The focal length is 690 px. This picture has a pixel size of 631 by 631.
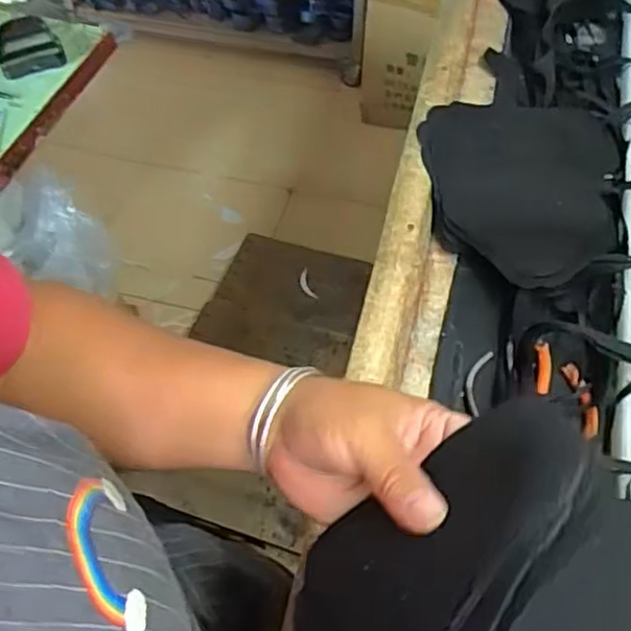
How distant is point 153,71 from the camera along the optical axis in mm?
2091

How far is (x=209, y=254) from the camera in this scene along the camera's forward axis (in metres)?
1.860

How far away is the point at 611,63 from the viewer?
2.545 feet

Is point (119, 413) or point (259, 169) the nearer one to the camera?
point (119, 413)

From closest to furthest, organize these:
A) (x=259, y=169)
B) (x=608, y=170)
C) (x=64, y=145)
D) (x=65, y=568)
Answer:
1. (x=65, y=568)
2. (x=608, y=170)
3. (x=64, y=145)
4. (x=259, y=169)

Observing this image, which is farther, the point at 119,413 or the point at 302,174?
the point at 302,174

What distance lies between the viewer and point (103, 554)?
0.860 feet

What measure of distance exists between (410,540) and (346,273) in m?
1.391

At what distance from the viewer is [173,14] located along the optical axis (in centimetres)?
219.2

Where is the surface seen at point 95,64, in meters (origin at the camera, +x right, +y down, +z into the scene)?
(-0.383, -0.438, 1.192)

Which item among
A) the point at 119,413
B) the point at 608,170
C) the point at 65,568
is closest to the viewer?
the point at 65,568

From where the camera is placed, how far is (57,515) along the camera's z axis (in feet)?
0.828

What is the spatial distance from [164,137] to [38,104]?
884 mm

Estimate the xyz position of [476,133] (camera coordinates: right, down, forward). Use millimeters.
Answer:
(160, -181, 682)

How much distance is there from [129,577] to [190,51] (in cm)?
215.2

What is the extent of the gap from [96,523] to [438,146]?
0.507 metres

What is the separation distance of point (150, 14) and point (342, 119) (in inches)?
27.62

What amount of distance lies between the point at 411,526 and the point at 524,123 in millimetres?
512

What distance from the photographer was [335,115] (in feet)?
7.187

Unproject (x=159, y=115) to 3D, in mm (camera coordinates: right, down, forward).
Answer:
(-464, -595, 2037)

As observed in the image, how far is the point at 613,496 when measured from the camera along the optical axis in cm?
47.8

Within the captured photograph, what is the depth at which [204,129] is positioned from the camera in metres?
2.064

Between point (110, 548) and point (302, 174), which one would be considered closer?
point (110, 548)
